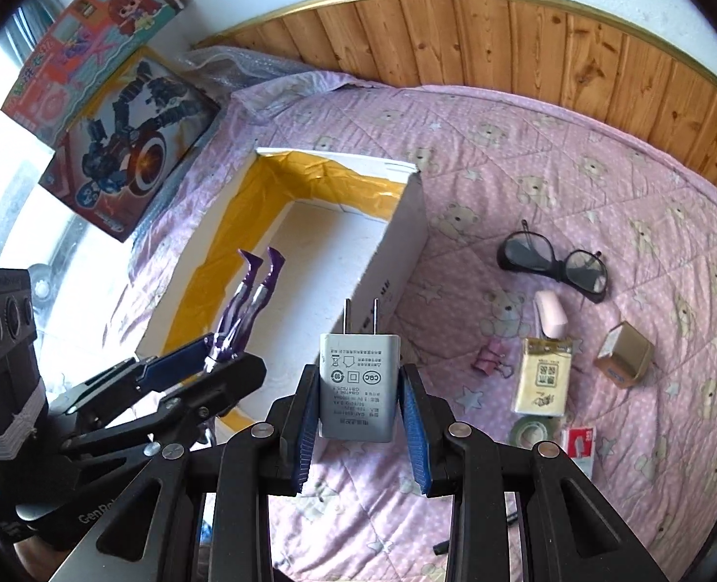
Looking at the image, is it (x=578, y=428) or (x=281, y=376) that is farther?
(x=281, y=376)

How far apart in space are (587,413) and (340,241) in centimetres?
37.4

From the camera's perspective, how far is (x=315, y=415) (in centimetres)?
10.0

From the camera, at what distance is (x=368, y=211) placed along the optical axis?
1.279 feet

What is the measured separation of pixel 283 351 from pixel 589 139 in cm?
59.0

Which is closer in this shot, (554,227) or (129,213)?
(554,227)

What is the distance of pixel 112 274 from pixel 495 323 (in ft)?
2.655

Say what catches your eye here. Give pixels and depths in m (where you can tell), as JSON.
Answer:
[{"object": "wooden headboard", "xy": [507, 35]}, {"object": "pink bear-print bedspread", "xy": [556, 166], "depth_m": 0.350}, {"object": "pink eraser-like block", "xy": [550, 313], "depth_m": 0.252}, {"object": "grey charger plug", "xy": [358, 387], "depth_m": 0.106}, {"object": "yellow tissue pack", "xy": [544, 381], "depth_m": 0.240}, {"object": "pink binder clip", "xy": [492, 356], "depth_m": 0.289}]

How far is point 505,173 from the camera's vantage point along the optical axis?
372 millimetres

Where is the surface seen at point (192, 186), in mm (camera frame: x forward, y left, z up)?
(571, 372, 237)

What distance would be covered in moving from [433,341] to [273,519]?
293mm

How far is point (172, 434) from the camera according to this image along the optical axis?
8.5 centimetres

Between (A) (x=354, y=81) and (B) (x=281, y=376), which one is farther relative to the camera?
(A) (x=354, y=81)

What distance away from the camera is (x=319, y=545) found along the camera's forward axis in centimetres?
25.0

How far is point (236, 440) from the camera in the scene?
7.1 centimetres

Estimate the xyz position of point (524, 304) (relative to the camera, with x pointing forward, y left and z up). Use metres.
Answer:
(0.299, -0.186, -0.014)

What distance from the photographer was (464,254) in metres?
0.344

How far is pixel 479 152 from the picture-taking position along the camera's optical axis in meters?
0.398
